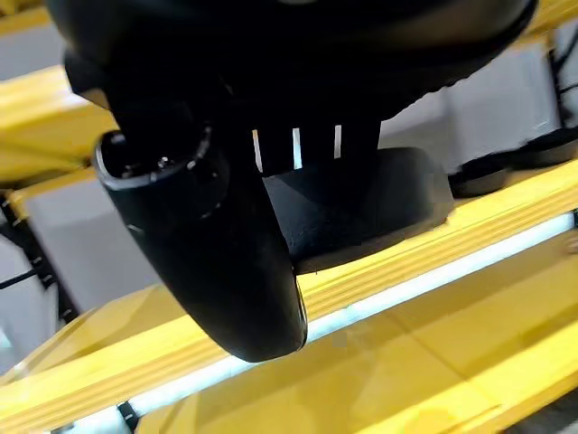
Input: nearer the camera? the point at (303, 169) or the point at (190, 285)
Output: The point at (190, 285).
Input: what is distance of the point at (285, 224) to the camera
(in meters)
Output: 0.080 m.
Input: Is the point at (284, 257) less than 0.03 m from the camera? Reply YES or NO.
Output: NO.
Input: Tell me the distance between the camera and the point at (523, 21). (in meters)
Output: 0.046 m.
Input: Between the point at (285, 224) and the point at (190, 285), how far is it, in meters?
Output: 0.031 m.
